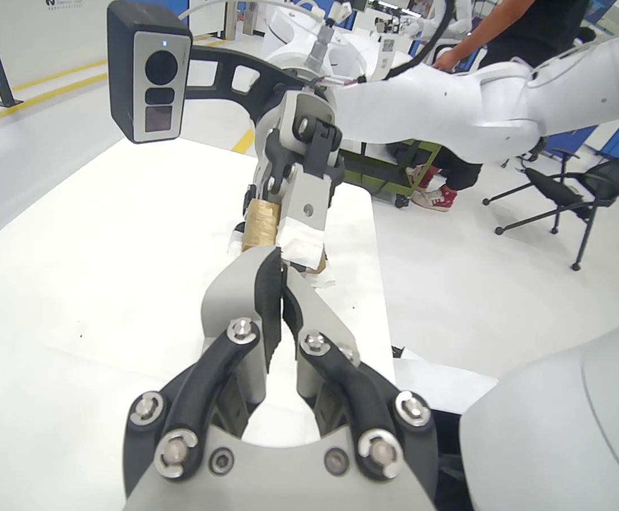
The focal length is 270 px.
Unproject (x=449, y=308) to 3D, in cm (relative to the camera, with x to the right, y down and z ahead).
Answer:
(70.8, 26.8, 140.1)

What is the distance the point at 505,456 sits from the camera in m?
0.292

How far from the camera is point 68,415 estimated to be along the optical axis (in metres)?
0.221

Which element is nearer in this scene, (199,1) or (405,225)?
(405,225)

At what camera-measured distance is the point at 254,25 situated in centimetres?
489.3

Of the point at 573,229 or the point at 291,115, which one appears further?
the point at 573,229

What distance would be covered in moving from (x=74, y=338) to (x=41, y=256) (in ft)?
0.487

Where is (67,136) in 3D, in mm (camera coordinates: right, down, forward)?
(-1539, -768, 1579)

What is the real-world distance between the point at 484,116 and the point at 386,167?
5.635ft

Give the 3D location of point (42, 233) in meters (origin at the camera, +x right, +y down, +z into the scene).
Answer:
(-0.390, -0.035, 0.353)

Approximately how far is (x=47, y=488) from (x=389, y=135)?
1.607 feet

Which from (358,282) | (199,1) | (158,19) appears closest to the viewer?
(158,19)

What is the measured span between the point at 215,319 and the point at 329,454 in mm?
52

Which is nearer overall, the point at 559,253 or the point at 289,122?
the point at 289,122

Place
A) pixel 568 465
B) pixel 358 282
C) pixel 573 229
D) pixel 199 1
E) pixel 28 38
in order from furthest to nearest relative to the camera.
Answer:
1. pixel 199 1
2. pixel 573 229
3. pixel 28 38
4. pixel 358 282
5. pixel 568 465

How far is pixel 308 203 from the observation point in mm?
134

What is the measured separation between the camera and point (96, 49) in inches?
89.22

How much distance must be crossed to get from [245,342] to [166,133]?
15.6cm

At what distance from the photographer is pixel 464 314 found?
1406 millimetres

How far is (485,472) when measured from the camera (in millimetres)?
307

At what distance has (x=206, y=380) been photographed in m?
0.067

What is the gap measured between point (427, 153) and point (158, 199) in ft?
6.294

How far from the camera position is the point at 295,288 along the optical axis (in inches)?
4.36
